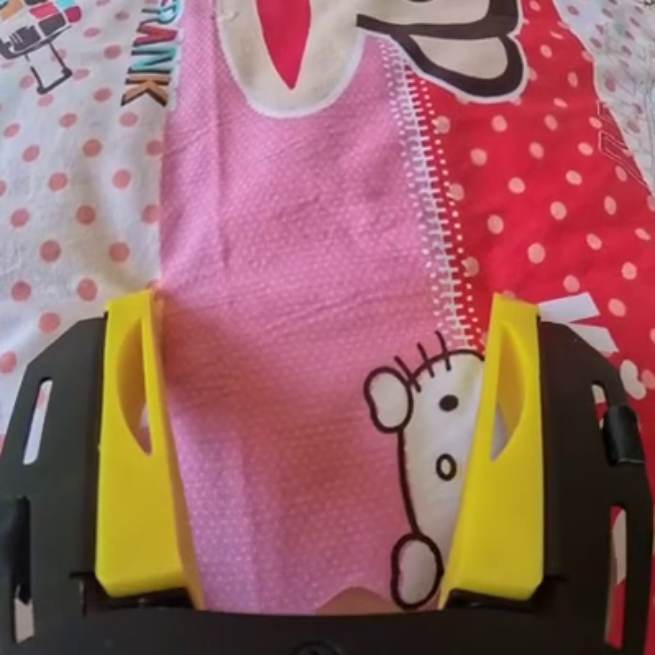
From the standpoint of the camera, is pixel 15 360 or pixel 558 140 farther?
pixel 558 140

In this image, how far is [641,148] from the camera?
0.183 metres

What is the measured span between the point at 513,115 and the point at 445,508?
161mm

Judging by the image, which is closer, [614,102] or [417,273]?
[417,273]

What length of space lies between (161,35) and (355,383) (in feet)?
0.624

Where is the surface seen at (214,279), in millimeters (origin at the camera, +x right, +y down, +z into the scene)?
(-39, -16, 153)

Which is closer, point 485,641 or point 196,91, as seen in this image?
point 485,641

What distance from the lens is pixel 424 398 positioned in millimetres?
142

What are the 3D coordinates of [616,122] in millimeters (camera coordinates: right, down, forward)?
(142, -99, 186)

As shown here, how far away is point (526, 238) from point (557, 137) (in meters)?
0.059

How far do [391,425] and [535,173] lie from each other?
0.119 m

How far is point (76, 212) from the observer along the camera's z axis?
155mm

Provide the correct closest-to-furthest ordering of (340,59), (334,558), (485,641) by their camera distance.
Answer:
(485,641) → (334,558) → (340,59)

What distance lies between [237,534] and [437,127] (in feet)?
0.547

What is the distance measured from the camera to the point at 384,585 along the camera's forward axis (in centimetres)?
12.3

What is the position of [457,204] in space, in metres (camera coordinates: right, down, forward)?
(0.049, -0.046, 0.166)

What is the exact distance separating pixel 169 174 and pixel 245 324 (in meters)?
0.071

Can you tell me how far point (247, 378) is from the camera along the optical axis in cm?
14.1

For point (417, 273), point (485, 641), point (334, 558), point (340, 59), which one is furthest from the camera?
point (340, 59)

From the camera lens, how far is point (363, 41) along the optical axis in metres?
0.188

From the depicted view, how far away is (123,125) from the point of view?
0.171 metres

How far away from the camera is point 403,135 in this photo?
6.82 inches

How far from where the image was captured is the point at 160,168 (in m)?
0.168
